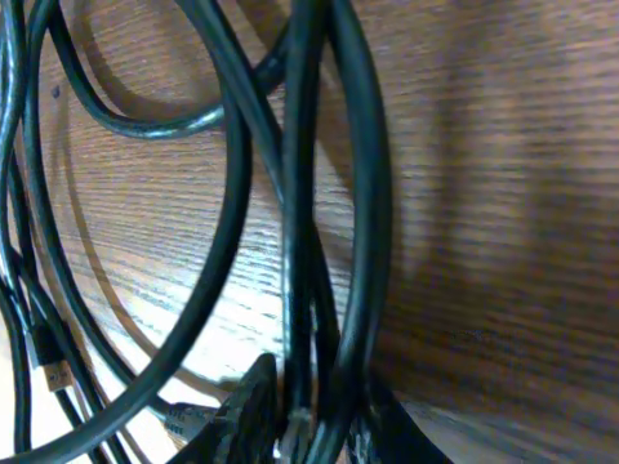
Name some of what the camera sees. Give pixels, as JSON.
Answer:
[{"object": "cables", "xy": [299, 155]}]

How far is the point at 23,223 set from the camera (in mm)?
195

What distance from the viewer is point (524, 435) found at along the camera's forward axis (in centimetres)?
7.5

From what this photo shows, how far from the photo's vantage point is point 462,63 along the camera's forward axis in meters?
0.069

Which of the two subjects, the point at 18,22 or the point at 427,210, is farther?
the point at 18,22

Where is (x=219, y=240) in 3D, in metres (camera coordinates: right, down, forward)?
(-0.021, 0.002, 0.098)

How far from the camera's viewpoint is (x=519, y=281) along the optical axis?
7.0 cm

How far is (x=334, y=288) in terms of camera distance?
93mm

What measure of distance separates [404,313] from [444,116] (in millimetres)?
39

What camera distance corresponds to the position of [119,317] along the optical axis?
162 mm

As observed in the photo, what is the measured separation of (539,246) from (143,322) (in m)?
0.131

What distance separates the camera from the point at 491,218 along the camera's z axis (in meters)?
0.071

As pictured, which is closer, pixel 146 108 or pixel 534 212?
pixel 534 212

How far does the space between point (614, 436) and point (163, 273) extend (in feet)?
0.398

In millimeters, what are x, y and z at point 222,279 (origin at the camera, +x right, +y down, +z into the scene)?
(-21, 11, 100)

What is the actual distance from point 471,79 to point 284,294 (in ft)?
0.176

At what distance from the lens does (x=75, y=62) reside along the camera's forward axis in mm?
138

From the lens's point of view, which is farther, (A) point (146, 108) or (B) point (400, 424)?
(A) point (146, 108)
